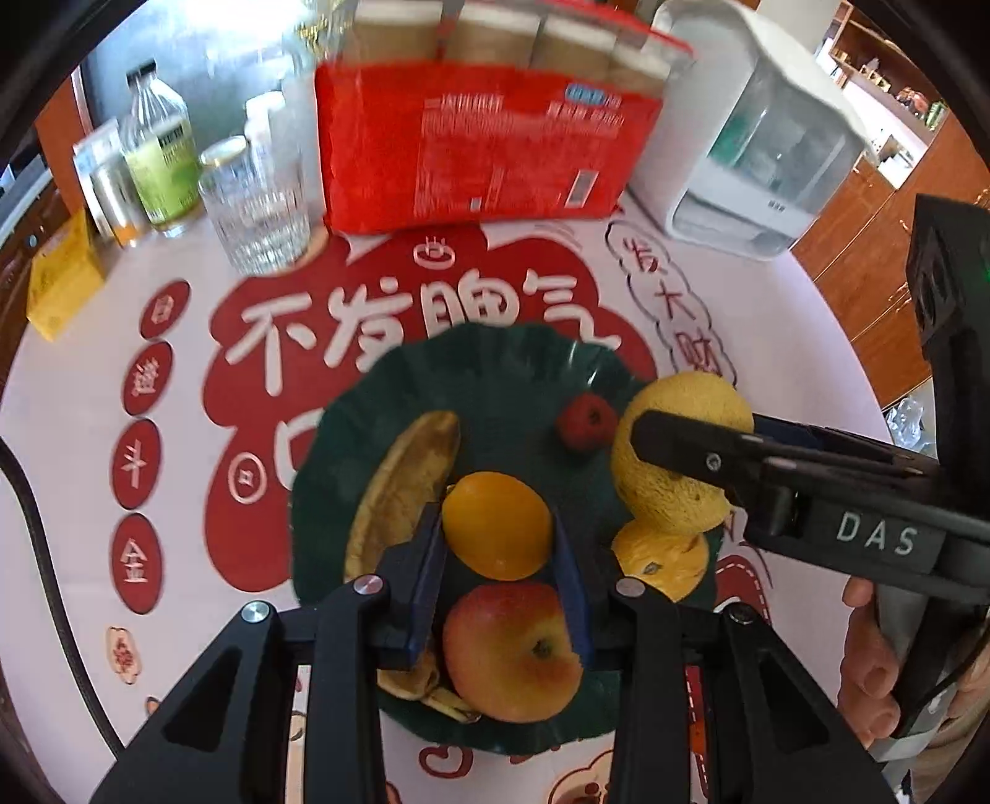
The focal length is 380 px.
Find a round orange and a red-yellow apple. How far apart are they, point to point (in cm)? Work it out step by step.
Round orange: pixel (496, 523), depth: about 10.4 cm
Red-yellow apple: pixel (513, 665), depth: about 12.1 cm
Gap across the image: about 6.3 cm
Depth gap = 12.1 - 10.4 = 1.7 cm
Total distance = sqrt(gap across the image^2 + depth gap^2) = sqrt(6.3^2 + 1.7^2) = 6.5 cm
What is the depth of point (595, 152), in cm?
25.3
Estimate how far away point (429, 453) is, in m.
0.177
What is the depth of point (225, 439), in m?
0.190
